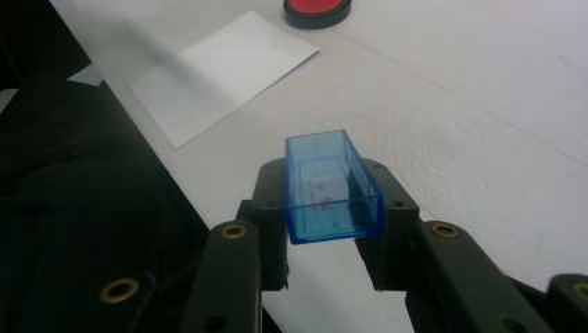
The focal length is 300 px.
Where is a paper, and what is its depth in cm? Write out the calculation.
Position in the image: (199, 86)
Edge pixels: (152, 117), (280, 31)
Apparent size = sqrt((280 - 152)**2 + (117 - 31)**2) = 154 px
True size ~ 14.8 cm
Depth = focal length * true size / apparent size = 300 * 14.8 / 154 = 28.8 cm
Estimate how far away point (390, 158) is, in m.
0.20
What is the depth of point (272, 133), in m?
0.23
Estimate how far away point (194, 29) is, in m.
0.32
